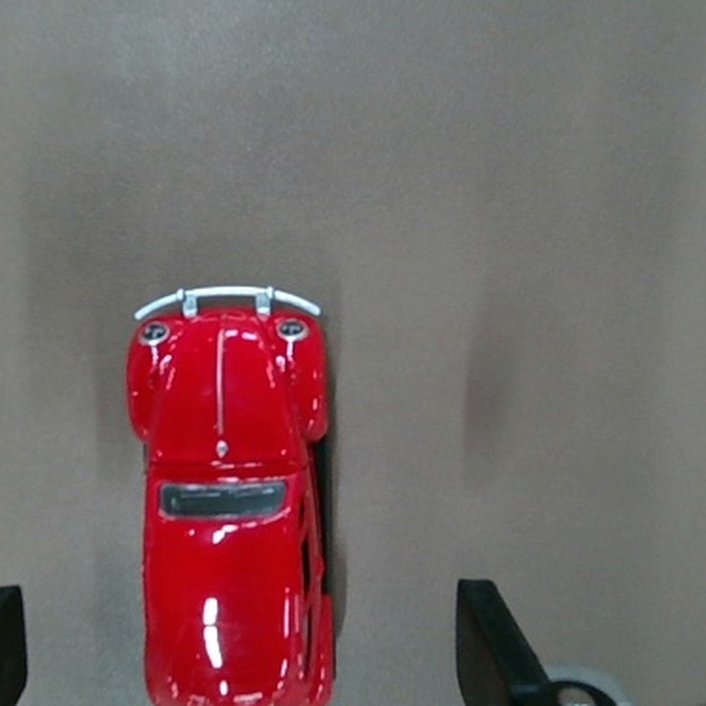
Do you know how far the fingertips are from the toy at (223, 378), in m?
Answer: 0.051m away.
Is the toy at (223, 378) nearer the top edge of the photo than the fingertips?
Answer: Yes.
